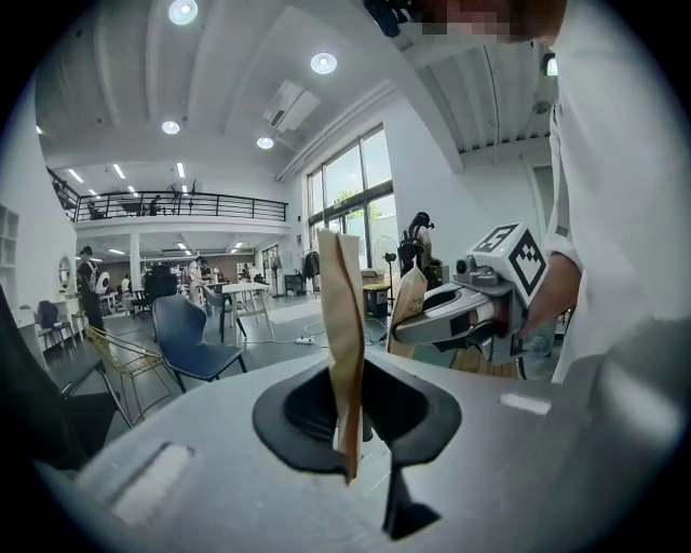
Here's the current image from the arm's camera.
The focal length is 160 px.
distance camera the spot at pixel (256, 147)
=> Roughly 4.48 m.
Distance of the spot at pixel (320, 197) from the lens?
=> Roughly 5.21 m.
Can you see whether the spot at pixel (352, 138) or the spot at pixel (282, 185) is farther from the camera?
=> The spot at pixel (282, 185).
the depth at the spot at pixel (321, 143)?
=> Roughly 4.07 m.
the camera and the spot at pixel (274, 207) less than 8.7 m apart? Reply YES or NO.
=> YES.
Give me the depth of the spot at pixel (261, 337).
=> Roughly 2.11 m.
